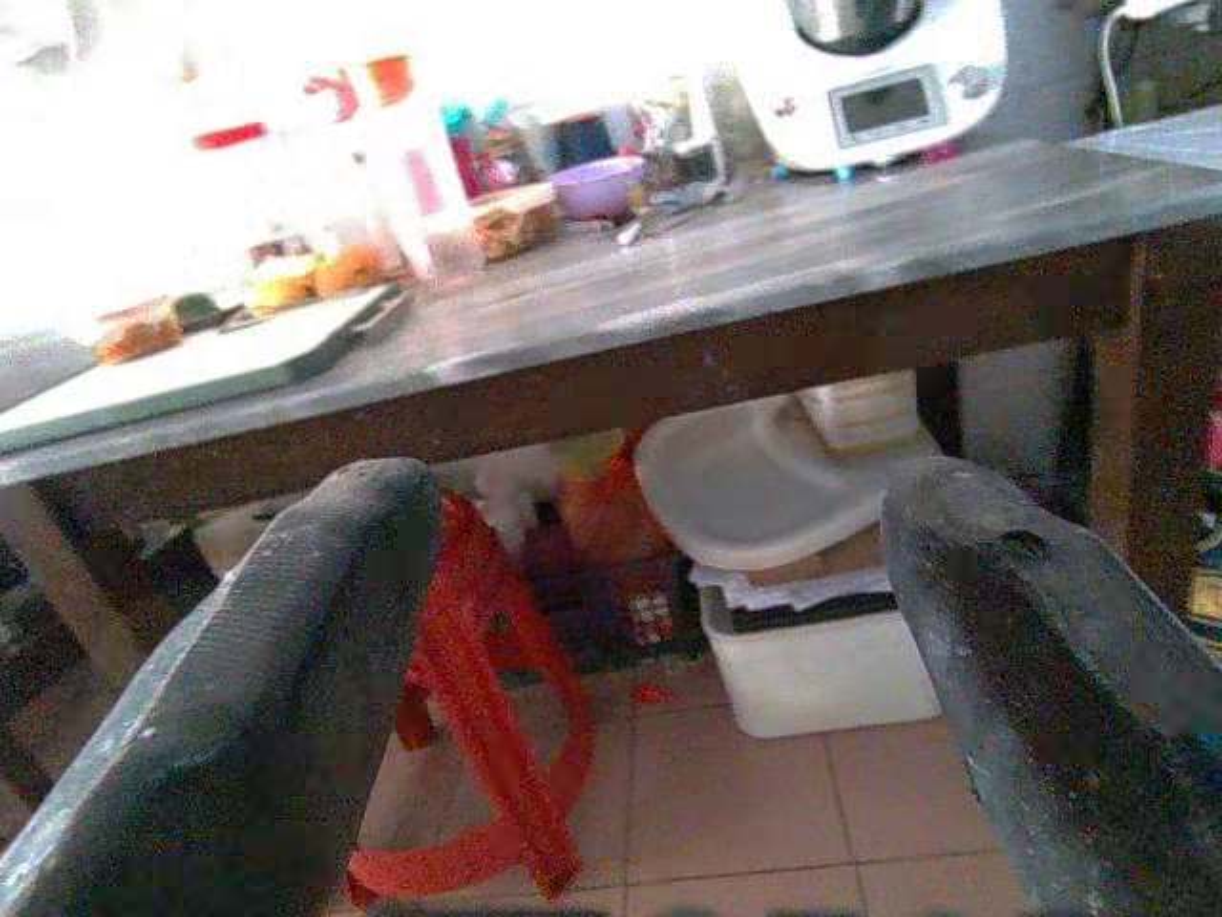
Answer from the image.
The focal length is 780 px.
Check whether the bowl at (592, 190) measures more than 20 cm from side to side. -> No
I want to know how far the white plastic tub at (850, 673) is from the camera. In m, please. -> 0.984 m
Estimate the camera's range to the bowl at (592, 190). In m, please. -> 0.977 m
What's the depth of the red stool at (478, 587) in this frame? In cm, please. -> 86.9 cm
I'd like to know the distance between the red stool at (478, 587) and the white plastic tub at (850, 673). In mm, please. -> 484 mm
